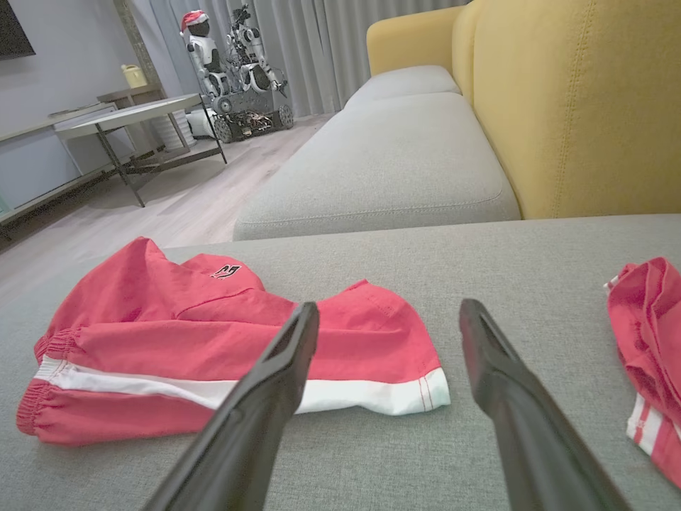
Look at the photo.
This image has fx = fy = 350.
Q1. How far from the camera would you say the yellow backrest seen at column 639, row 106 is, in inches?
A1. 16.0 inches

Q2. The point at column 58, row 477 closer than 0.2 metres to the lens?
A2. No

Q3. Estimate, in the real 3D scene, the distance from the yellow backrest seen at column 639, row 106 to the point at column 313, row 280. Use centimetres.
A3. 46.1 centimetres

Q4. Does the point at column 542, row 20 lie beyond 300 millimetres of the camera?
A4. Yes

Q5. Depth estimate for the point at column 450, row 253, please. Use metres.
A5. 0.377 metres

